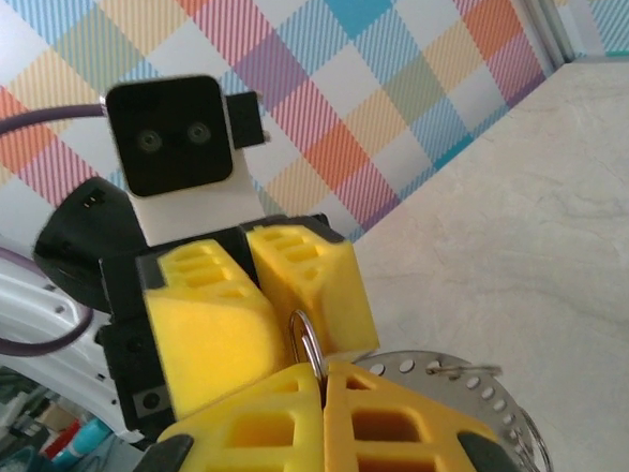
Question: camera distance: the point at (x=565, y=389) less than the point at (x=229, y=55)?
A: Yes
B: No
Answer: A: Yes

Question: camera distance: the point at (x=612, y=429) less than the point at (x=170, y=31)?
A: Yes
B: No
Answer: A: Yes

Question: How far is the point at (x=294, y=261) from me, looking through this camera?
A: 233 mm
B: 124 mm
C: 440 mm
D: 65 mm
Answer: B: 124 mm

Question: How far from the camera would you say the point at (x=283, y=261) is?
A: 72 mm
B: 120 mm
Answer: B: 120 mm

